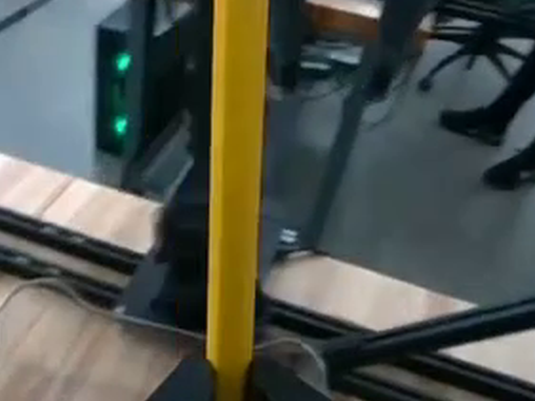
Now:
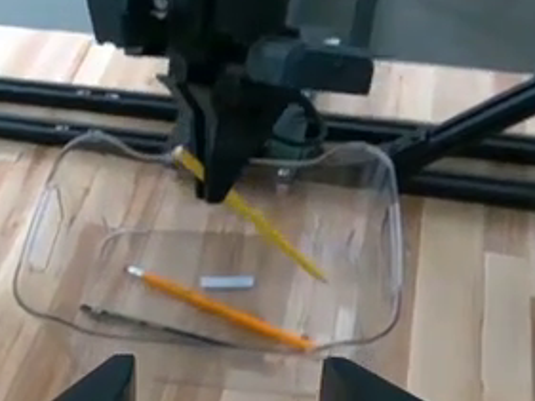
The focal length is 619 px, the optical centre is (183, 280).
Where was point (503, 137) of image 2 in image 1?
[429, 355]
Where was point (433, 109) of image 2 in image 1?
[370, 313]
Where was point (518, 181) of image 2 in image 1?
[438, 399]
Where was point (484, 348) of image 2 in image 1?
out of view
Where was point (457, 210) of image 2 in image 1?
out of view
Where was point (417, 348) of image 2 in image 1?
out of view
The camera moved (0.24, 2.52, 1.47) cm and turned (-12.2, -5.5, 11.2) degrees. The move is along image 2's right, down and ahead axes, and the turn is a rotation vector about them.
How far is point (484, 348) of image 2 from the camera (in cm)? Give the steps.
Match in image 1: out of view, so can't triangulate
Estimated depth: about 47.3 cm
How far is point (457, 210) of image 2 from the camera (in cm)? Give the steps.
Match in image 1: out of view, so can't triangulate
Estimated depth: about 55.1 cm
